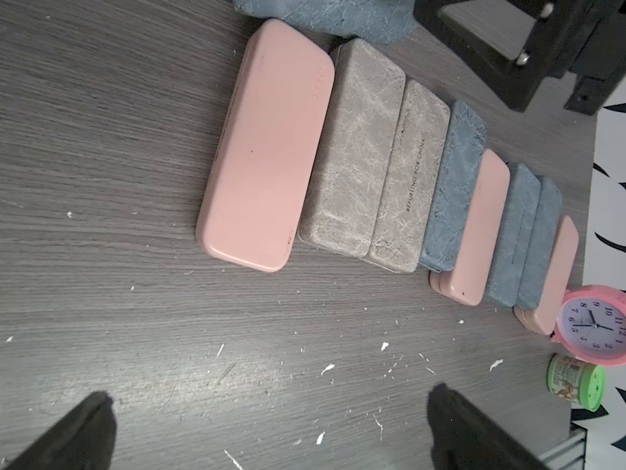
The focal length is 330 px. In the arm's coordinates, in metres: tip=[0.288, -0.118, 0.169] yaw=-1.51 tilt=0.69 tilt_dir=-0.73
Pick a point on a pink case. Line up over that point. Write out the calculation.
Pink case: pixel (253, 201)
Spot straight below the gripper: (151, 301)
Offset right in the image ≈ 0.058 m
Offset up in the image ≈ 0.063 m
Image right, in the arm's axes = (cos(yaw), sin(yaw)) = (cos(-1.51), sin(-1.51)) = (0.061, -0.998)
Image up, in the arm's axes = (-sin(yaw), cos(yaw)) = (0.998, 0.061)
Move = offset right * image right + offset up * image up = 0.058 * (0.061, -0.998) + 0.063 * (0.998, 0.061) = (0.066, -0.054) m
New position = tip + move = (0.288, -0.118) + (0.066, -0.054) = (0.354, -0.172) m
Length of the move = sqrt(0.066^2 + (-0.054)^2) = 0.085 m
Already lined up (within 0.02 m)? 0.085 >= 0.02, so no
